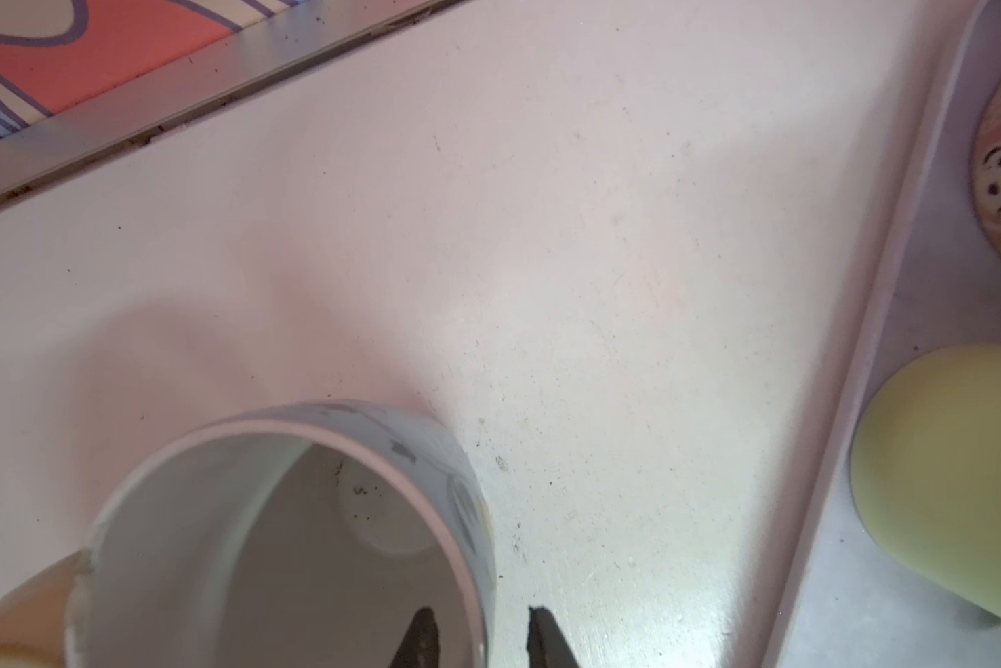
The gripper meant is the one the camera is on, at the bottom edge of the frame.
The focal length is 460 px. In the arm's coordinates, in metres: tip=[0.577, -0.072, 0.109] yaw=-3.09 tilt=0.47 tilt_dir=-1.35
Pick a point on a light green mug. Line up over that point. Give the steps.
Light green mug: pixel (992, 437)
Spot straight below the gripper: (480, 644)
Offset right in the picture ≈ 0.139 m
Offset up in the picture ≈ 0.036 m
Picture right, in the arm's axes = (cos(yaw), sin(yaw)) = (cos(-3.09), sin(-3.09)) = (-0.999, -0.052)
Picture up, in the arm's axes = (-sin(yaw), cos(yaw)) = (0.052, -0.999)
Move = offset right × picture right + offset up × picture up = 0.139 × (-0.999, -0.052) + 0.036 × (0.052, -0.999) = (-0.137, -0.043) m
Target = tip + move = (0.577, -0.072) + (-0.137, -0.043) = (0.440, -0.115) m
Distance to move = √((-0.137)² + (-0.043)²) = 0.144 m
Lined up before moving (within 0.02 m)? 0.144 ≥ 0.02, so no
